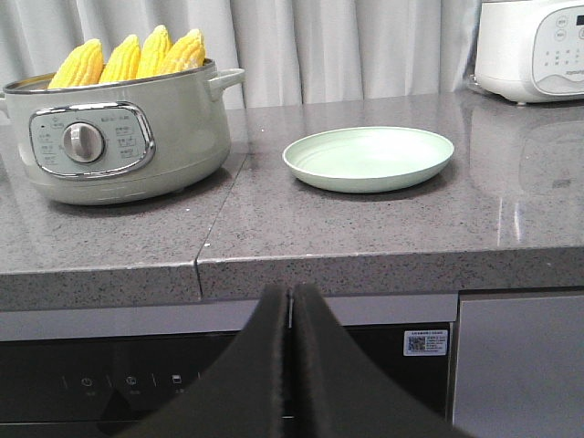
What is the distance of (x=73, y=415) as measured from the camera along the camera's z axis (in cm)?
48.5

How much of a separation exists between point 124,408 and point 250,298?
0.658 feet

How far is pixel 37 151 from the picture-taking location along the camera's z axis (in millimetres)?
460

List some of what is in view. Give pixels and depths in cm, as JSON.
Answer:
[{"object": "corn", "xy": [129, 59], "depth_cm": 60.0}, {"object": "white rice cooker", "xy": [534, 46], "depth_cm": 69.4}, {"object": "light green plate", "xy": [367, 158], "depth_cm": 56.8}]

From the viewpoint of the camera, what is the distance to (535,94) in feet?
2.40

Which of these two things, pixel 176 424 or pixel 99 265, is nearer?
pixel 176 424

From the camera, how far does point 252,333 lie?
0.09m

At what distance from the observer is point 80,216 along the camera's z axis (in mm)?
497

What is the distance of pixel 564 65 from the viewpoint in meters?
0.70

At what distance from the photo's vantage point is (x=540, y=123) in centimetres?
66.5

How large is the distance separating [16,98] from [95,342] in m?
0.26

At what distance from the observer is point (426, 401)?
1.496 ft

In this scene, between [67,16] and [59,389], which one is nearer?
[59,389]

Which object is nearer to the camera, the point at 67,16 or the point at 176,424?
the point at 176,424

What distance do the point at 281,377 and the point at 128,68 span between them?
59.0 centimetres

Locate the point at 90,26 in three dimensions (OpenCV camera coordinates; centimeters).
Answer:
(-40.1, -35.8, 91.3)

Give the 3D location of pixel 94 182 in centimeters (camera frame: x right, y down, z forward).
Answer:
(-20.1, -2.4, 46.5)

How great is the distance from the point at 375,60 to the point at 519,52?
0.943 ft
